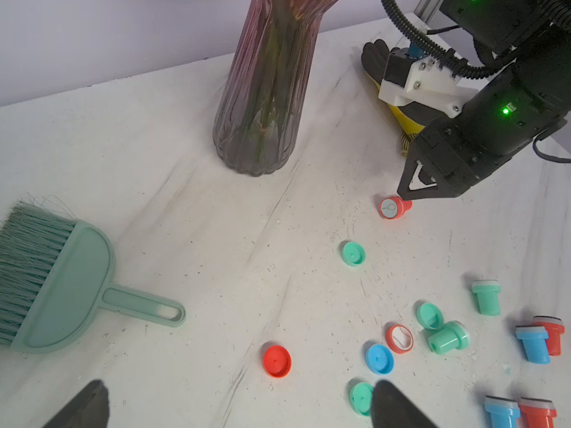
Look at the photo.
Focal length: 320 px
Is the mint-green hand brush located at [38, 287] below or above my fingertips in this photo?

In the photo, the mint-green hand brush located at [38, 287] is above the fingertips.

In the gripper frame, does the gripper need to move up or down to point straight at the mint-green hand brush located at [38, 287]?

The gripper should go down.

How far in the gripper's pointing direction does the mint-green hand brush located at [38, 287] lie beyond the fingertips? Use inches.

Roughly 6.6 in.

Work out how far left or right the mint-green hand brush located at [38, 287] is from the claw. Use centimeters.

Approximately 18.8 cm left.

